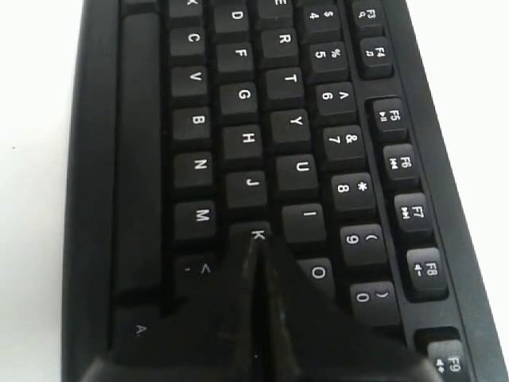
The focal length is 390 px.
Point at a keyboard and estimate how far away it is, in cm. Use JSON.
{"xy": [264, 118], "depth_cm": 15.2}
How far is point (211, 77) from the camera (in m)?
0.159
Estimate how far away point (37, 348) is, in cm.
14.3
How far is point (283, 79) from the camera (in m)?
0.155
